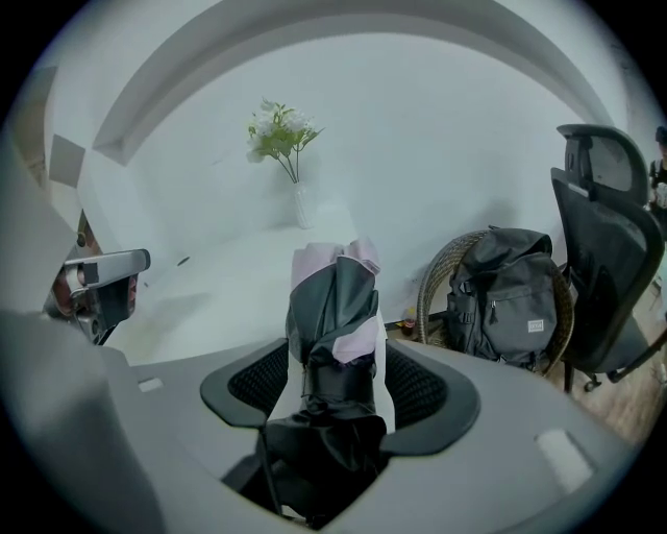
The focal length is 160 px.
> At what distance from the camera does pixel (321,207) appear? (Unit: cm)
49.5 centimetres
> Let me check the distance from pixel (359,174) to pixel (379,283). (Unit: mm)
449 millimetres
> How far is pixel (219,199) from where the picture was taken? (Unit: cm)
47.1 centimetres
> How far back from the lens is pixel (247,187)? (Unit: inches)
17.9 inches
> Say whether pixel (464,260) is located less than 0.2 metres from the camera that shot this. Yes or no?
no
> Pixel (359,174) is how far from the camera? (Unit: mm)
440 millimetres
